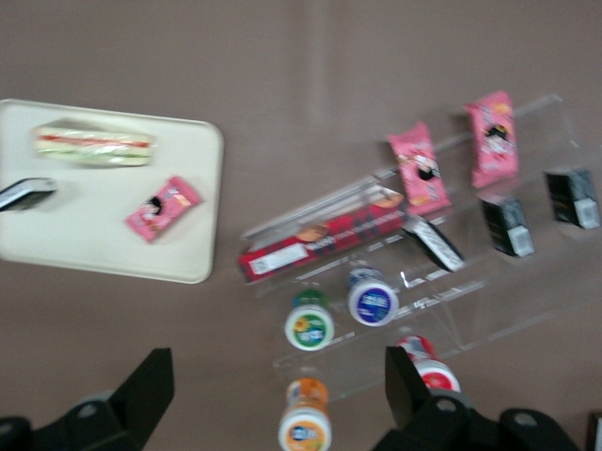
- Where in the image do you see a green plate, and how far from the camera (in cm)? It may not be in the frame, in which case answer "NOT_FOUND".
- NOT_FOUND
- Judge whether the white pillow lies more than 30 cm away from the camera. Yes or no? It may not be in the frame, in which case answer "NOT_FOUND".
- NOT_FOUND
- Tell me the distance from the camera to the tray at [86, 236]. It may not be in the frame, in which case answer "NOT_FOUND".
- roughly 61.2 cm
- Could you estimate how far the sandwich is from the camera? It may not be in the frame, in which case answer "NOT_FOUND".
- roughly 58.1 cm
